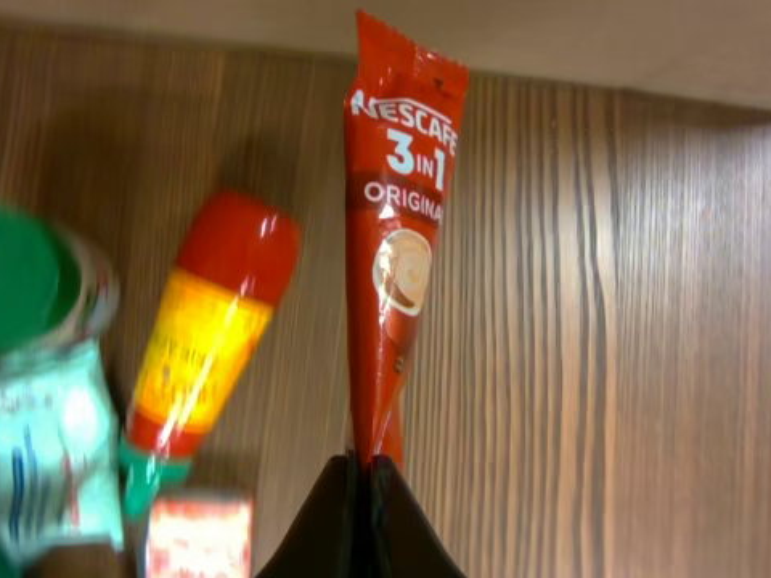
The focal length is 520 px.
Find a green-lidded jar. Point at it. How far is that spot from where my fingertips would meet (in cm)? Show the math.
Where the fingertips would meet: pixel (360, 479), depth: about 9.5 cm
Green-lidded jar: pixel (7, 283), depth: about 22.5 cm
Forward = object depth - fingertip depth = 22.5 - 9.5 = 13.0 cm
Right of the fingertips: about -15.4 cm
Down from the fingertips: about -3.7 cm
Total distance = sqrt(forward^2 + right^2 + down^2) = sqrt(13.0^2 + (-15.4)^2 + (-3.7)^2) = 20.5 cm
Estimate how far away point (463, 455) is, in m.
0.328
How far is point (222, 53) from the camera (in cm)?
33.5
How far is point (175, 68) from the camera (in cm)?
33.0
